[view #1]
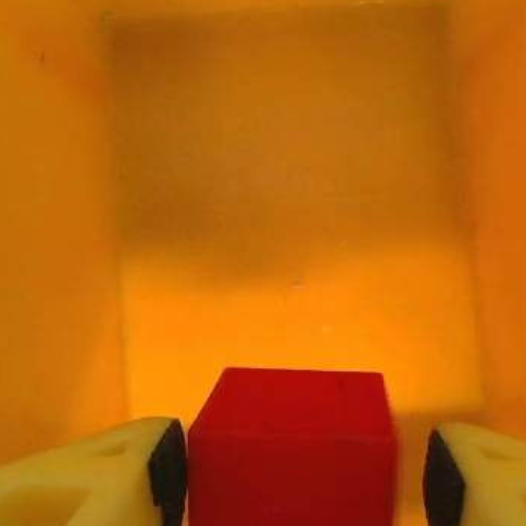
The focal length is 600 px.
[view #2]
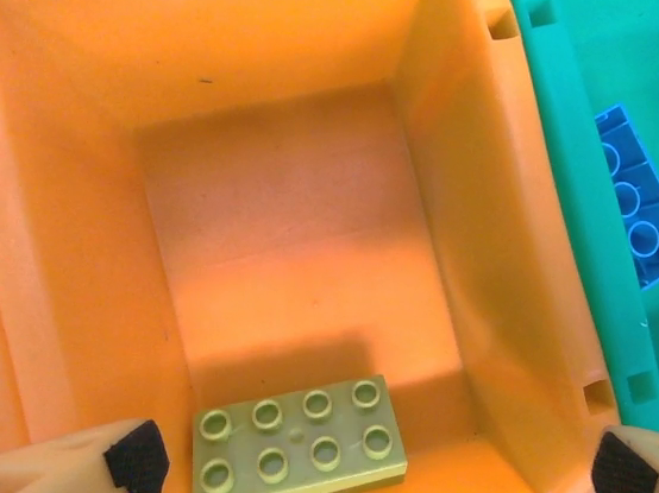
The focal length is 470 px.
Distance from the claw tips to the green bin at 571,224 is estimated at 2.6 inches.
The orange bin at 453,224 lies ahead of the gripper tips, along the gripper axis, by 3.0 inches.
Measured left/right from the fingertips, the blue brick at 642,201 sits 3.8 inches right.
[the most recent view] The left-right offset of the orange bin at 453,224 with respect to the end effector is 1.0 inches right.
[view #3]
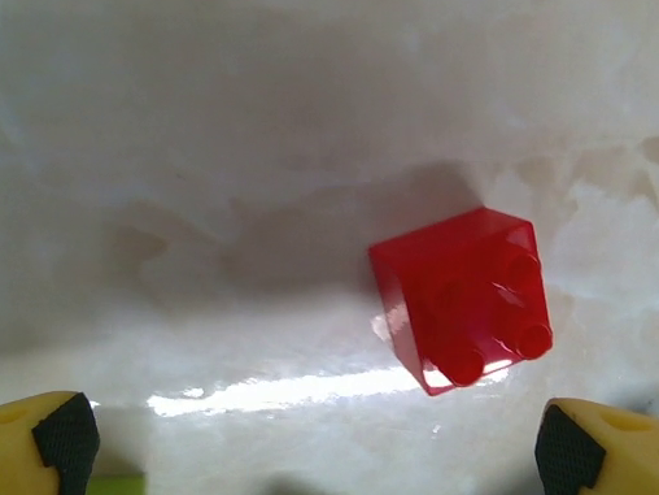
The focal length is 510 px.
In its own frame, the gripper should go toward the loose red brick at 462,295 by 1.2 inches right and 0.6 inches up.
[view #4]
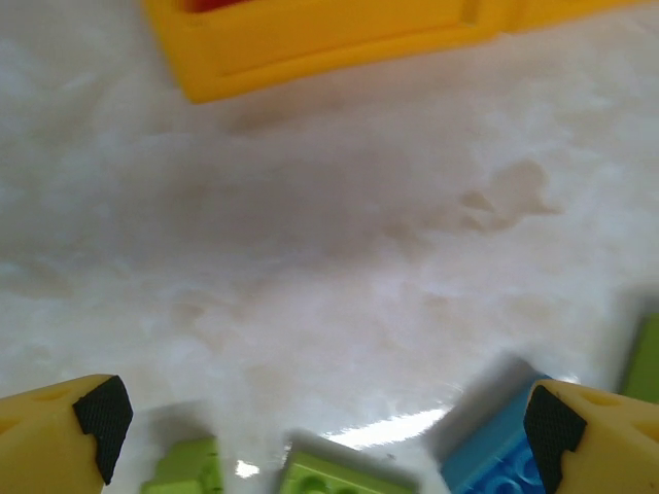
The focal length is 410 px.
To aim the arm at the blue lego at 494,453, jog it 2.7 inches right and 2.9 inches down.
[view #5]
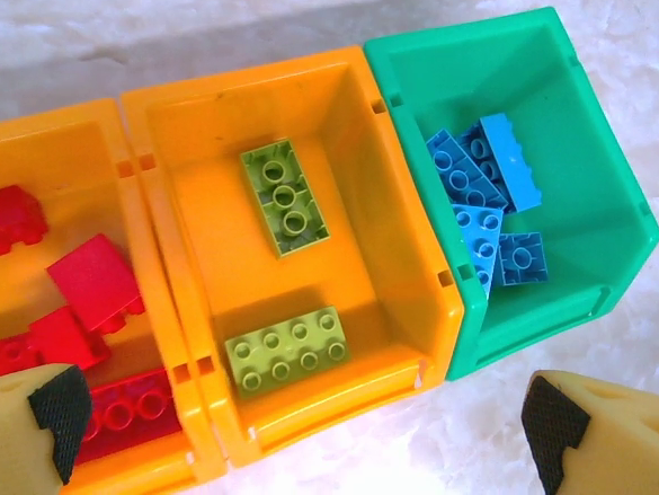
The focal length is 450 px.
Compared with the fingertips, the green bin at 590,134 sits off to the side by 6.2 inches right.
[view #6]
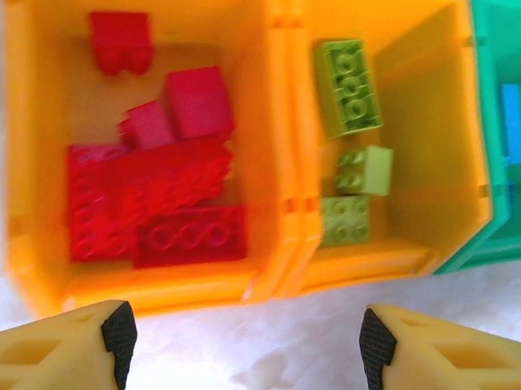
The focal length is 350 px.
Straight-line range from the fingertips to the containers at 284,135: 3.7 inches.
